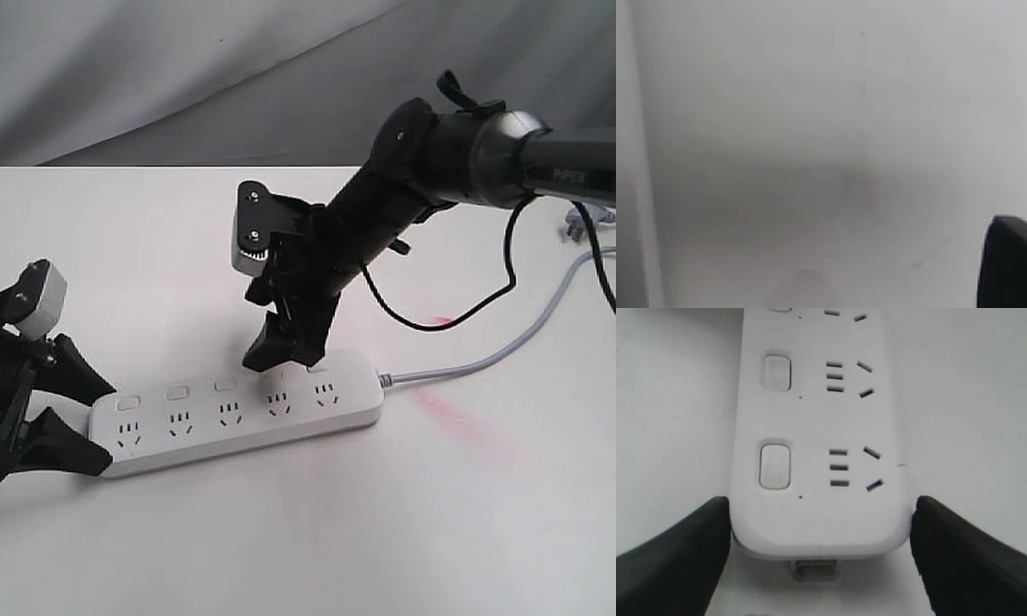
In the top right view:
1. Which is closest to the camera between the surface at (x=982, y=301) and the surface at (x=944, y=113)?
The surface at (x=982, y=301), by the look of it.
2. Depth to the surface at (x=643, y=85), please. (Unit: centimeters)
17.2 centimeters from the camera.
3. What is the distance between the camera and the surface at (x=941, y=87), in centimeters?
18.2 centimeters.
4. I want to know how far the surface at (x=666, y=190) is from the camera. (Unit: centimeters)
Roughly 16.8 centimeters.
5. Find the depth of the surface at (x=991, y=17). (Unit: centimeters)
Looks like 18.7 centimeters.
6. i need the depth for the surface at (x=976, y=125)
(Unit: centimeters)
About 18.1 centimeters.
